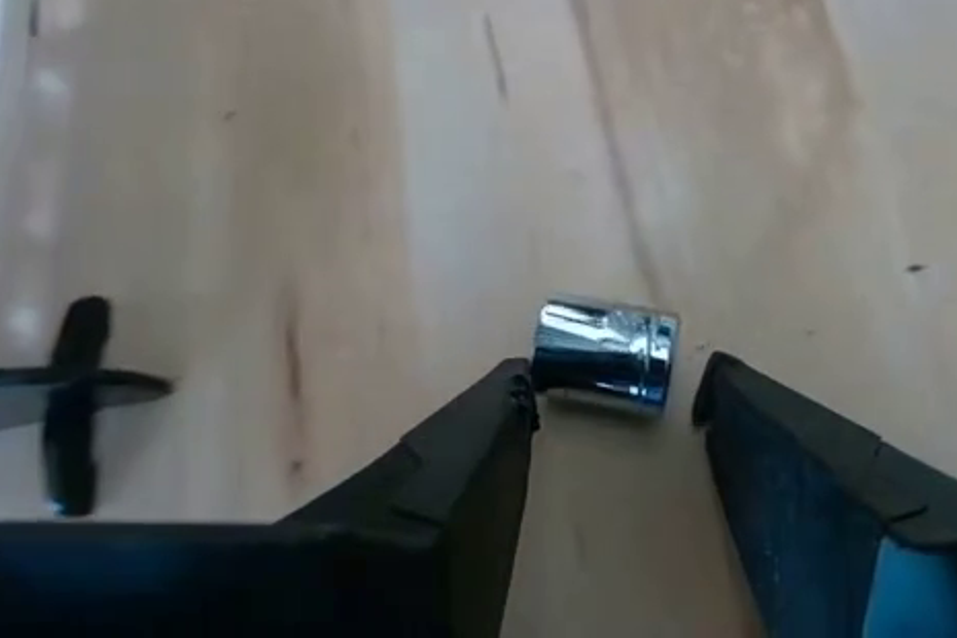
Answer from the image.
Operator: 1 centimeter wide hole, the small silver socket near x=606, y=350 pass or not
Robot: No.
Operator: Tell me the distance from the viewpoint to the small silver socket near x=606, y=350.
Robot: 10.0 centimeters.
